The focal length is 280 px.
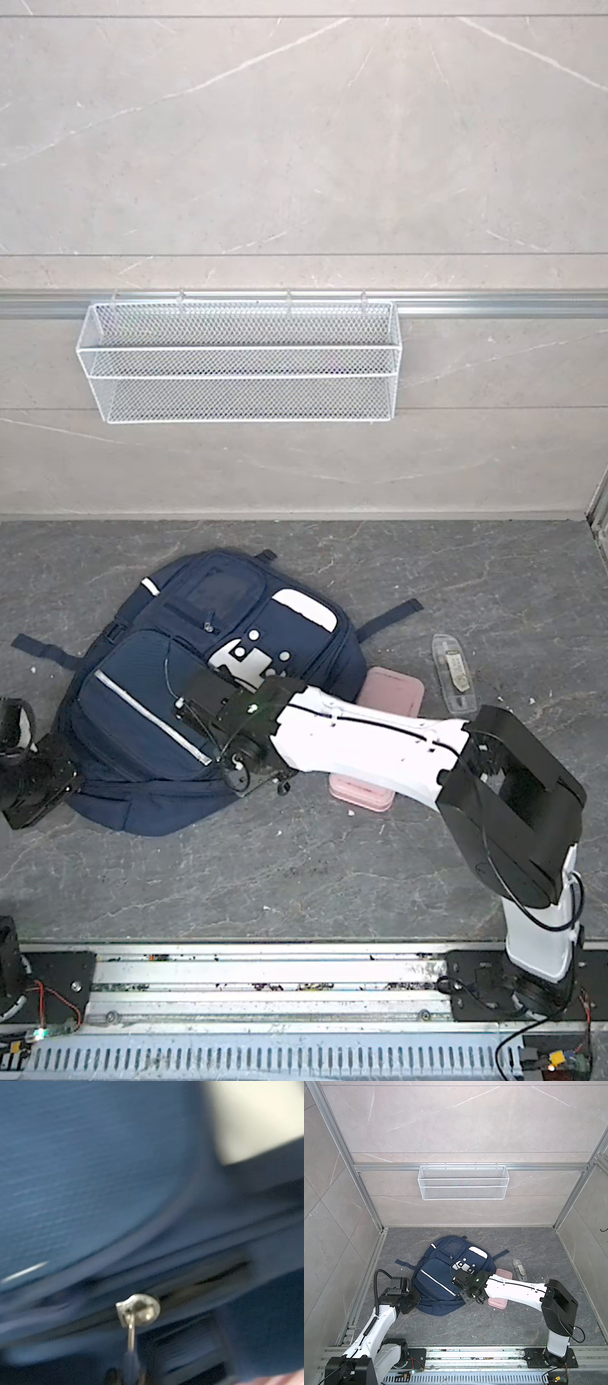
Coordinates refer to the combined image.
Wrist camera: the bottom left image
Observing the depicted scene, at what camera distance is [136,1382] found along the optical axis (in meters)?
0.087

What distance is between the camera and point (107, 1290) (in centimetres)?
9.1

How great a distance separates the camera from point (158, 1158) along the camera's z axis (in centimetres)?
7.6

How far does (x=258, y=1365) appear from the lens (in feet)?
0.407

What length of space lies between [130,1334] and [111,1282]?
0.067 feet

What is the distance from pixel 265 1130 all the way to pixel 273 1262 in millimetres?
44

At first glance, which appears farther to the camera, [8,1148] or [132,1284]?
[132,1284]

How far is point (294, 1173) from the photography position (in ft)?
0.319

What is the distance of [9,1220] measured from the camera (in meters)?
0.066

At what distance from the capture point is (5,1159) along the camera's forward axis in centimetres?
6.3

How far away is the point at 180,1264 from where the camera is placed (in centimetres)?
9.8

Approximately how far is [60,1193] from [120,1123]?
0.075 ft

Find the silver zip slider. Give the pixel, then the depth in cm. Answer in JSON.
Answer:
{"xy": [138, 1307], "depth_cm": 9.9}

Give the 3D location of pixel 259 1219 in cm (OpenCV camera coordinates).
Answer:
(3.6, -0.4, 10.0)

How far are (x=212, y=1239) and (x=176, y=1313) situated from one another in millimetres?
29

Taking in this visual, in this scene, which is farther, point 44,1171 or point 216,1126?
point 216,1126

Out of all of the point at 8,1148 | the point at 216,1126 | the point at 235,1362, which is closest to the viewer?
the point at 8,1148

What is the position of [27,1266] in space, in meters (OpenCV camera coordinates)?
(-0.032, 0.008, 0.070)
